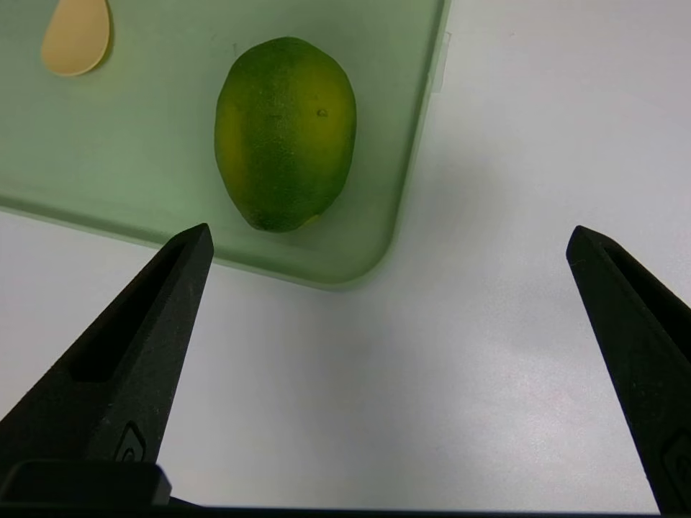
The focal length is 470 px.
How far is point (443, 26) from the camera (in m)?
0.231
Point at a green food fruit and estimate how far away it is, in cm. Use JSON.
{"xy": [284, 105], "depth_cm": 18.2}
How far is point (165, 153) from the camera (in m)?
0.259
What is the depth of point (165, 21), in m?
0.254
